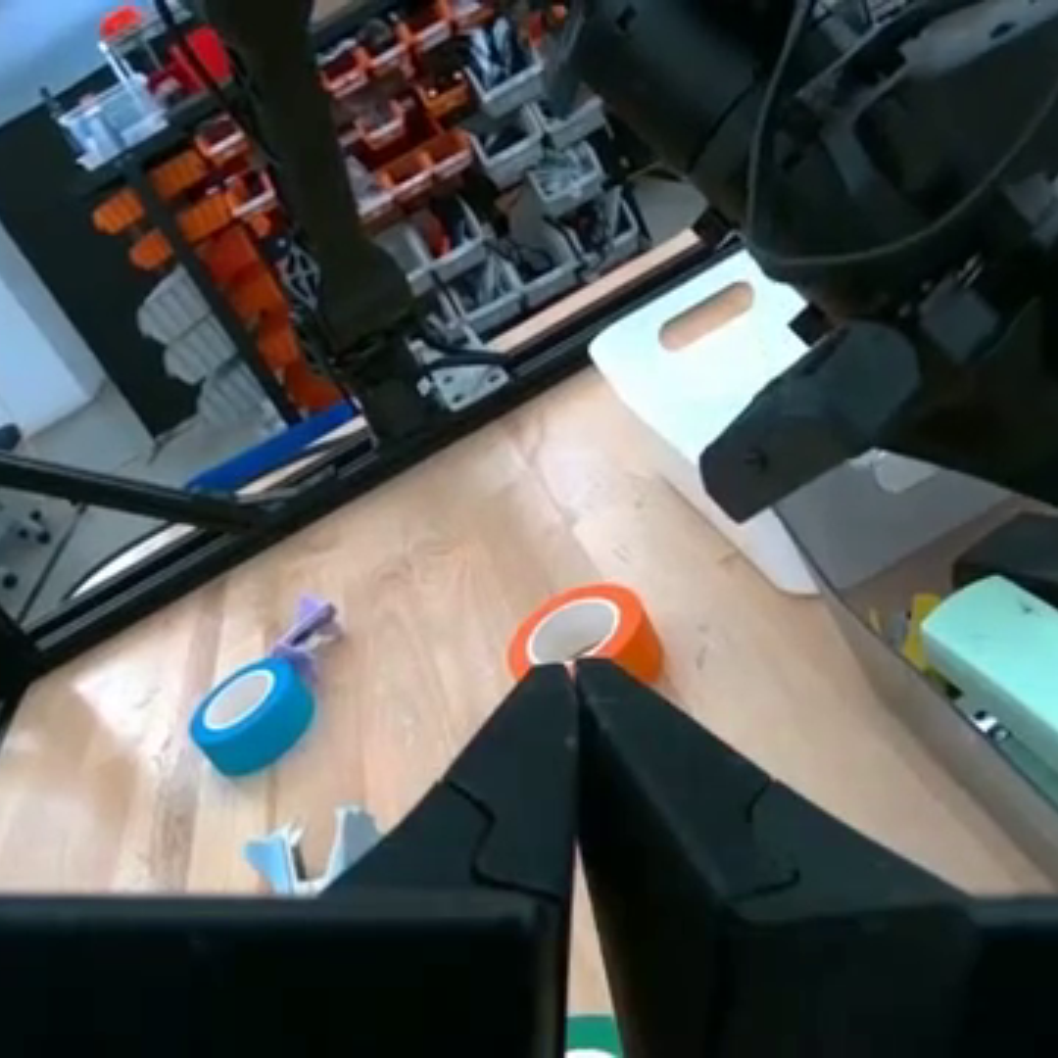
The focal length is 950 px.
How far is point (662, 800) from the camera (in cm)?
7.0
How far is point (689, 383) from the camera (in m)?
0.50
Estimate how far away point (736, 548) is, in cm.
42.9
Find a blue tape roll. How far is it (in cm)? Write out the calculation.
Location: (251, 718)
Opposite edges: (210, 760), (298, 673)
Size in the image = sqrt((298 - 210)^2 + (760 - 673)^2) = 124 px
Actual size: about 6.1 cm
Distance from the camera = focal length * actual size / size in the image = 950 * 6.1 / 124 = 46.7 cm
